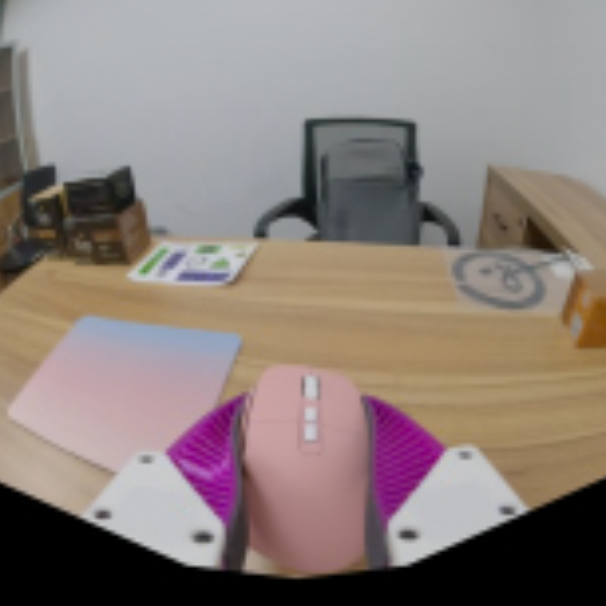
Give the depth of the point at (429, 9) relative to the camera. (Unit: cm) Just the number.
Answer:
103.4
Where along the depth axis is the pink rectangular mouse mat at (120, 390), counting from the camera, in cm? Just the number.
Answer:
33.2
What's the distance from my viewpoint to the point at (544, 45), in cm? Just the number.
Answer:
95.9
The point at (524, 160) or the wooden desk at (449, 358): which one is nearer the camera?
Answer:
wooden desk at (449, 358)
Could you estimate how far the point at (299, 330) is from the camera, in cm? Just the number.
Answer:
41.2
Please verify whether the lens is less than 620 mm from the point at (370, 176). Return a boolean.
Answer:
False
